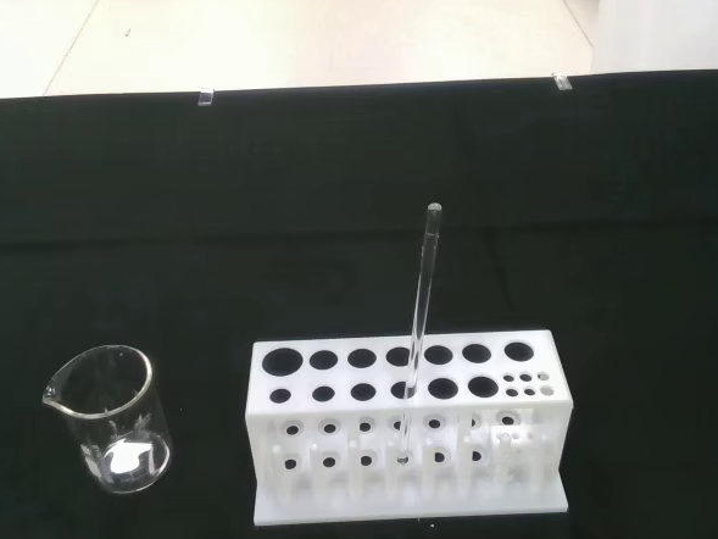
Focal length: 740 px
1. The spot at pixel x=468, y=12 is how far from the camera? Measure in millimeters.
3180 millimeters
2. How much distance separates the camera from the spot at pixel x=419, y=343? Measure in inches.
19.5 inches
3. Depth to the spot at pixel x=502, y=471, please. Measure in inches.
21.0 inches
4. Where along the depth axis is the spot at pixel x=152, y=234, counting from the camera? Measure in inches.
32.3 inches
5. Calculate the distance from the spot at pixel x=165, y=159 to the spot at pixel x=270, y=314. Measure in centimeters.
32.5 centimeters
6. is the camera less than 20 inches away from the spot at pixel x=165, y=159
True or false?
False
